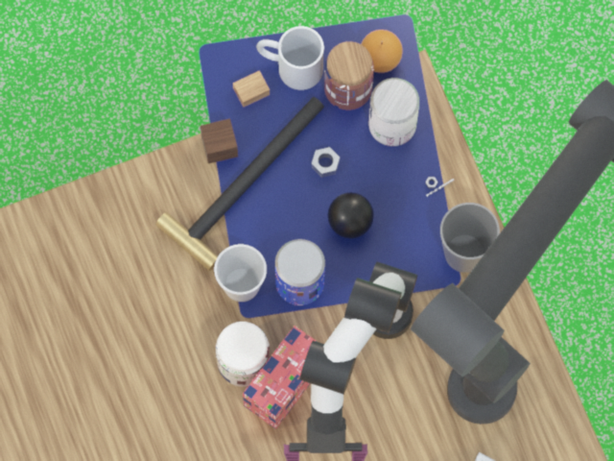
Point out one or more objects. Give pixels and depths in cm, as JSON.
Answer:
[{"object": "jar", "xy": [242, 352], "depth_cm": 362.8}, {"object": "cube", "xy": [219, 141], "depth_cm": 377.8}]

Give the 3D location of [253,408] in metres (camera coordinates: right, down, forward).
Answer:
(-0.080, 0.266, 3.671)

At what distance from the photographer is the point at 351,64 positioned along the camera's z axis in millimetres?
3744

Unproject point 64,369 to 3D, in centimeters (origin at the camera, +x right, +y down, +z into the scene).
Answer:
(-36.7, 21.0, 372.2)

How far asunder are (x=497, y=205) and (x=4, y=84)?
93.5cm

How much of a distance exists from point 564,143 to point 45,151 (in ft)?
3.12

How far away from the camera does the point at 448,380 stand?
368.6 centimetres

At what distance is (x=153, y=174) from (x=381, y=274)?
449mm

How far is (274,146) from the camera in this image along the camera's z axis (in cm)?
380.0

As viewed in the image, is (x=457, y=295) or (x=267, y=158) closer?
(x=457, y=295)

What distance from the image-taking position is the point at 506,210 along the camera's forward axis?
4.47 m

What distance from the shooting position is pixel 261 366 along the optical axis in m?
3.64

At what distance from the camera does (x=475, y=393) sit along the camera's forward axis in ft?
11.87

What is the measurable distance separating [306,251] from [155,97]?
3.133ft

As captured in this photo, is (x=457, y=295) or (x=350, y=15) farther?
(x=350, y=15)

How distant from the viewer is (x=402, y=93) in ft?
12.26

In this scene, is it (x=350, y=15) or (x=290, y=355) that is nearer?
(x=290, y=355)

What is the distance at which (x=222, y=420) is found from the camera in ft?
12.14
